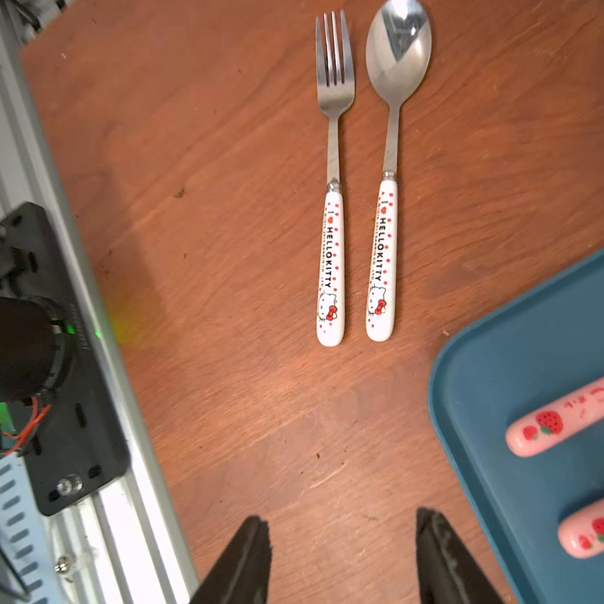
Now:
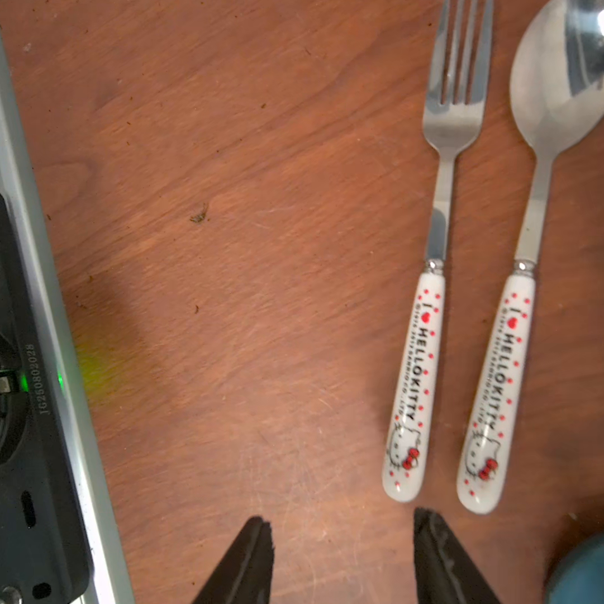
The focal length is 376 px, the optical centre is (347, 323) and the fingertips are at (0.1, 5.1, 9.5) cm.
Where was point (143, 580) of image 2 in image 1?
[166, 454]
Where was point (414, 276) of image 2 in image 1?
[323, 198]
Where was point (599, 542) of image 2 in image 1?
[457, 339]
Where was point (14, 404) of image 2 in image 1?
[65, 342]
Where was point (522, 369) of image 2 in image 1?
[395, 240]
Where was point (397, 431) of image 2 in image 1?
[321, 297]
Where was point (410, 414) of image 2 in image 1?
[327, 284]
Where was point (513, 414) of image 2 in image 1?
[393, 269]
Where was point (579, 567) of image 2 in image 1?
[452, 362]
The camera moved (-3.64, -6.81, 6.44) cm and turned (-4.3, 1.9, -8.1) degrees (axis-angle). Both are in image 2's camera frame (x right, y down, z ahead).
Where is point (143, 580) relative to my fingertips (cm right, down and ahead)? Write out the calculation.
Same point in image 1: (166, 454)
Lens distortion: small
Without the rotation = (166, 454) rotated by (4.3, -1.9, 8.1) degrees = (140, 398)
Disparity in y = 398 - 580 = -182 px
Pixels from centre = 398 - 323 = 75 px
Depth = (focal length * move down - pixels from centre * move ahead) / disparity = (376 * (-6.81) - 75 * 6.44) / (-182) = (-2560.56 - 483) / (-182) = -3043.56 / (-182) = 16.7 cm
Right of the camera: about -9.1 cm
Down from the camera: about 10.7 cm
Offset = (right, down, depth) - fingertips = (-9.1, 10.7, 16.7) - (0.1, 5.1, 9.5) = (-9.2, 5.6, 7.2) cm
If I closed now, would that point be between the fingertips? no
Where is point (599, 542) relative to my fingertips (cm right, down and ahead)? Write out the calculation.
Same point in image 1: (457, 339)
Lens distortion: small
Without the rotation = (457, 339) rotated by (4.3, -1.9, 8.1) degrees = (442, 325)
Disparity in y = 325 - 542 = -217 px
Pixels from centre = 325 - 323 = 2 px
Depth = (focal length * move down - pixels from centre * move ahead) / disparity = (376 * (-6.81) - 2 * 6.44) / (-217) = (-2560.56 - 12.88) / (-217) = -2573.44 / (-217) = 11.9 cm
Right of the camera: about 8.1 cm
Down from the camera: about 6.5 cm
Offset = (right, down, depth) - fingertips = (8.1, 6.5, 11.9) - (0.1, 5.1, 9.5) = (8.0, 1.4, 2.4) cm
If I closed now, would that point be between the fingertips? no
